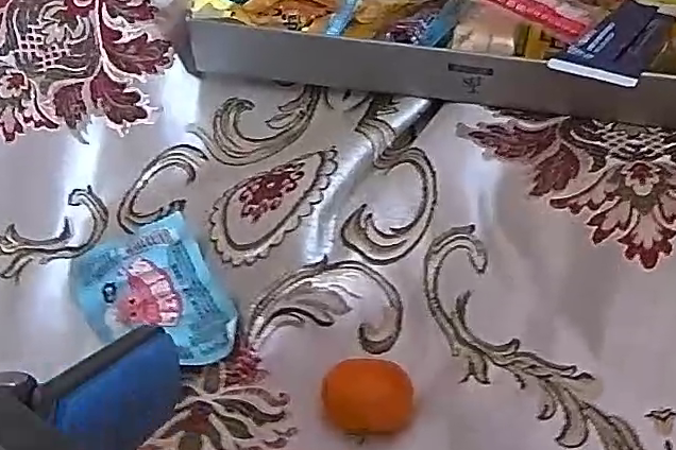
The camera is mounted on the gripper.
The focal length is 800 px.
Q1. Tap the orange @ (364,394) on its left side, camera view. Does the orange @ (364,394) end up closer or farther, relative to the blue packet @ (151,274)?
Options: closer | farther
A1. farther

Q2. Suppose the matt grey tray @ (216,49) gets bumped rightward in the photo. Does that move it toward the centre?
Options: yes | no
A2. yes

Q3. Treating the picture as a map oriented with south at the top, which is further south: the orange @ (364,394) or the blue packet @ (151,274)?
Options: the orange | the blue packet
A3. the blue packet

Q4. Suppose a robot labels objects in order along a horizontal pass, and the blue packet @ (151,274) gets a later label than the orange @ (364,394). Did it start at the left or right?
Options: left | right
A4. right

